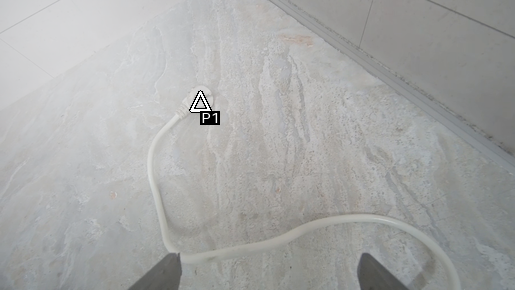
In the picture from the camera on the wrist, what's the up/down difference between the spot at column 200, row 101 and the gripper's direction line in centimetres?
3.3 cm up.

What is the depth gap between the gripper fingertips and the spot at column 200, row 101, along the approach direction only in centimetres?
18.9 cm.

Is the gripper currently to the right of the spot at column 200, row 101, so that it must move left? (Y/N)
Y.

